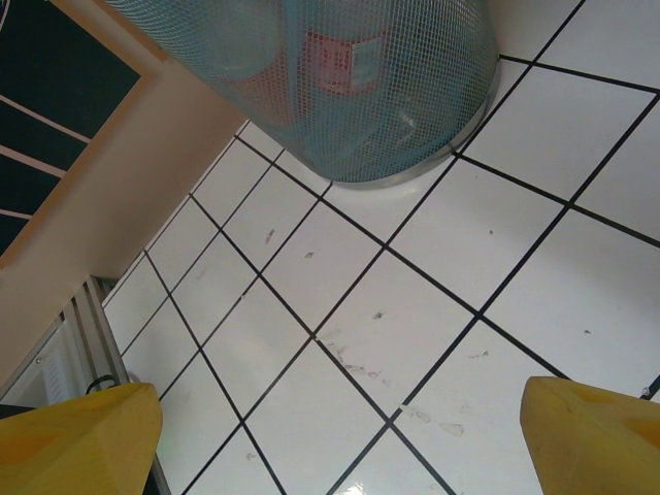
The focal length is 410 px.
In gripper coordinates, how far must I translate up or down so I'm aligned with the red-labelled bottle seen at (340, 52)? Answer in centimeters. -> Up by 7 centimetres.
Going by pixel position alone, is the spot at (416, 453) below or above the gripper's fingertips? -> Below.
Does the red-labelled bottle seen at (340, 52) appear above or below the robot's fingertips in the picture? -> Above.
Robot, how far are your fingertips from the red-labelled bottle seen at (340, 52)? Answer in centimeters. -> 22 centimetres.
